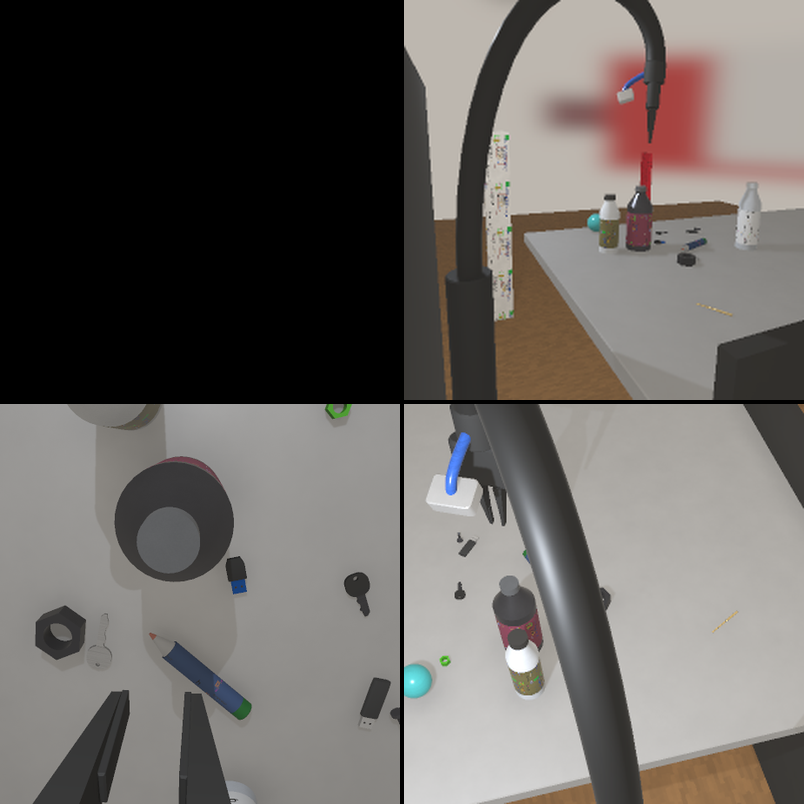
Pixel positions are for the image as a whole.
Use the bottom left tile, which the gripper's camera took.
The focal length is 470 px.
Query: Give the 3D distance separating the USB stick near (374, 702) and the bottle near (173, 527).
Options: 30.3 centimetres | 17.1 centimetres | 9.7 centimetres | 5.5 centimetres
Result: 30.3 centimetres
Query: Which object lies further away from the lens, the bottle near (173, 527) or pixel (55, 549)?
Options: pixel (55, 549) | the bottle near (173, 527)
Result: pixel (55, 549)
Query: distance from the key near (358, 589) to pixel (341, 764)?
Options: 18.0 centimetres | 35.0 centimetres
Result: 18.0 centimetres
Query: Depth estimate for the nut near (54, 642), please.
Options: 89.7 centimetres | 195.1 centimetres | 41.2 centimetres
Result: 41.2 centimetres
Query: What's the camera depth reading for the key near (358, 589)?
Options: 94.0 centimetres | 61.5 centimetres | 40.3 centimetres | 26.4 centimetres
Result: 40.3 centimetres
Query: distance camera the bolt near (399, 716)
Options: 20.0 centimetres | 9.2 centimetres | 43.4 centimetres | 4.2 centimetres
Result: 43.4 centimetres
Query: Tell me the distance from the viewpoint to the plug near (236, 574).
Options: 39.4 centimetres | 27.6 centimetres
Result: 39.4 centimetres
